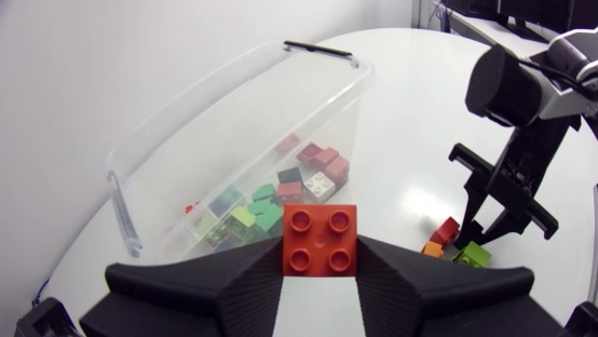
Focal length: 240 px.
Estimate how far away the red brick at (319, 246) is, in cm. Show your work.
Real span ≈ 2.9 cm
Opposite edges: (319, 204), (319, 277)
Apparent span = 277 − 204 = 73 px
Distance from the camera = focal length × real span ÷ apparent span = 240 × 2.9 ÷ 73 = 9.5 cm
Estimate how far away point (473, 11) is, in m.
0.866
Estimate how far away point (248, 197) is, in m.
0.191
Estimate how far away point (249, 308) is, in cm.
5.8
